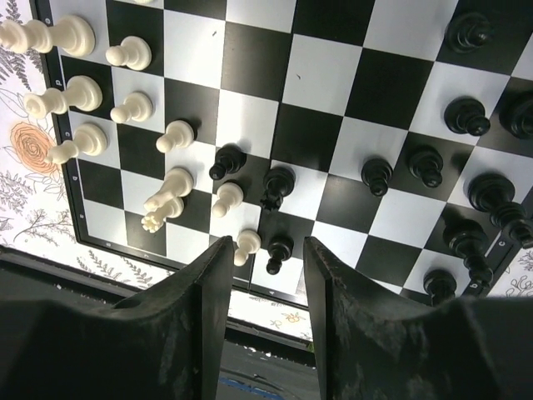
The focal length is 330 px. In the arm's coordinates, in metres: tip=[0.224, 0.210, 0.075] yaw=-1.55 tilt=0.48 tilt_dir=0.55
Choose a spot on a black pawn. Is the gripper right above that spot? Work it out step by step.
Black pawn: pixel (279, 251)
Where the gripper would land: (288, 201)
Gap right in the picture: about -0.004 m
Gap up in the picture: about -0.031 m
Picture right, in the arm's axes = (cos(yaw), sin(yaw)) = (cos(-1.55), sin(-1.55)) = (0.021, -1.000)
Picture up, in the arm's axes = (-sin(yaw), cos(yaw)) = (1.000, 0.021)
Move = gap right * picture right + gap up * picture up = -0.004 * (0.021, -1.000) + (-0.031) * (1.000, 0.021) = (-0.031, 0.003) m
Target = tip + move = (0.224, 0.210) + (-0.031, 0.003) = (0.193, 0.213) m
Distance to move = sqrt((-0.031)^2 + 0.003^2) = 0.031 m
Lined up (within 0.02 m)? 0.031 >= 0.02, so no
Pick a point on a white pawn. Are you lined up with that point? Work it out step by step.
White pawn: pixel (247, 245)
Where the gripper would land: (288, 201)
Gap right in the picture: about -0.023 m
Gap up in the picture: about -0.029 m
Picture right, in the arm's axes = (cos(yaw), sin(yaw)) = (cos(-1.55), sin(-1.55)) = (0.021, -1.000)
Picture up, in the arm's axes = (-sin(yaw), cos(yaw)) = (1.000, 0.021)
Move = gap right * picture right + gap up * picture up = -0.023 * (0.021, -1.000) + (-0.029) * (1.000, 0.021) = (-0.029, 0.022) m
Target = tip + move = (0.224, 0.210) + (-0.029, 0.022) = (0.195, 0.232) m
Distance to move = sqrt((-0.029)^2 + 0.022^2) = 0.036 m
Lined up (within 0.02 m)? 0.036 >= 0.02, so no
